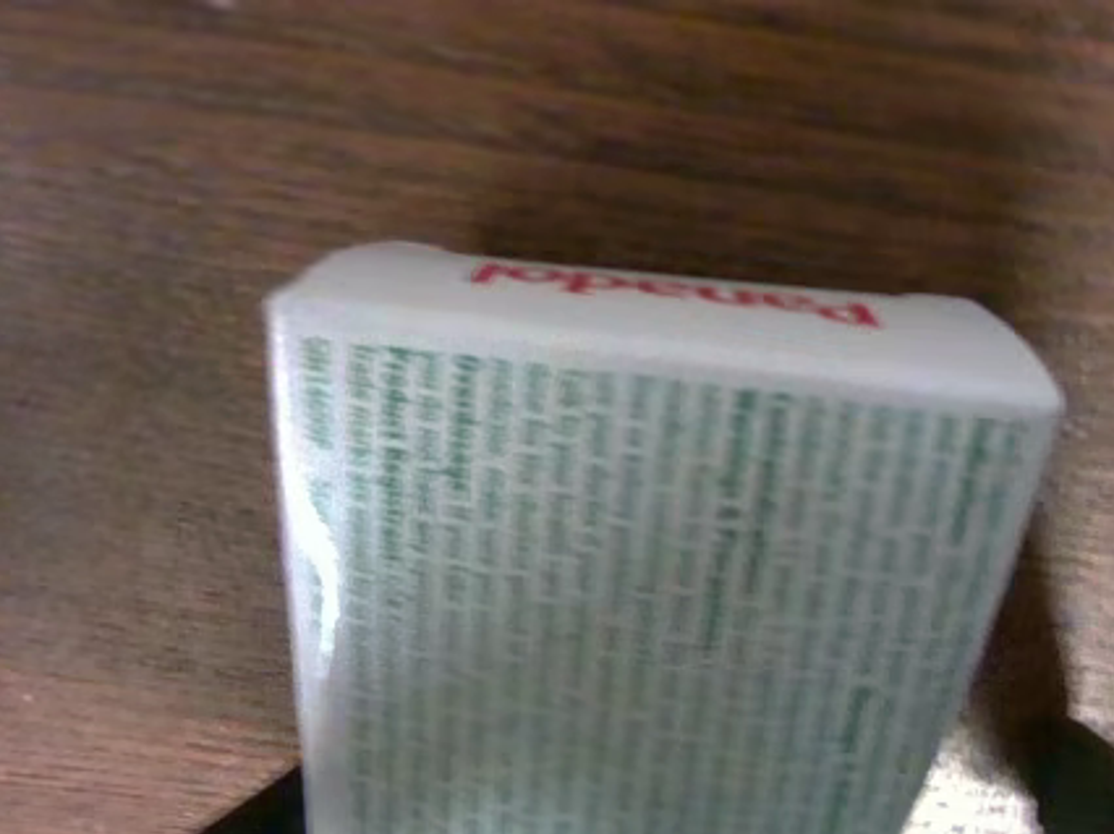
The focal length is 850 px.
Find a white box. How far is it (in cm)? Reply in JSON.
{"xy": [660, 487], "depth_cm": 5.3}
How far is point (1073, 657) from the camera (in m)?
0.09
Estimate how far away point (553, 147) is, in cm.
7.4
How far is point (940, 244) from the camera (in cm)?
7.7
